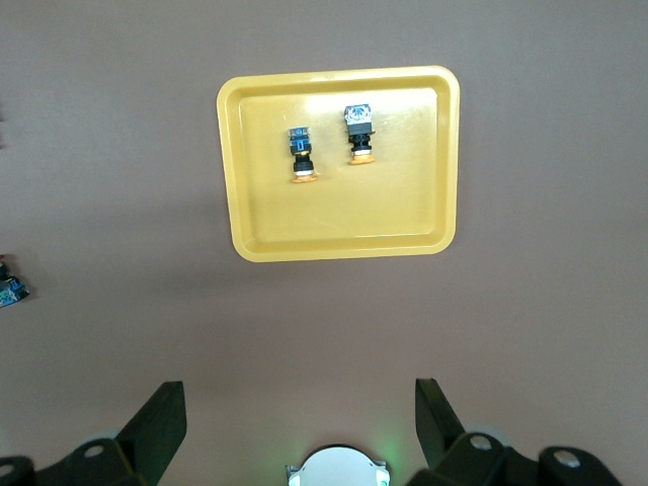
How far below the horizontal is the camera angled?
Around 75°.

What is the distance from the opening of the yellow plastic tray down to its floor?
Around 2.3 centimetres.

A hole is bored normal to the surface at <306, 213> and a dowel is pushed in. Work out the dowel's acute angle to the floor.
Around 89°.

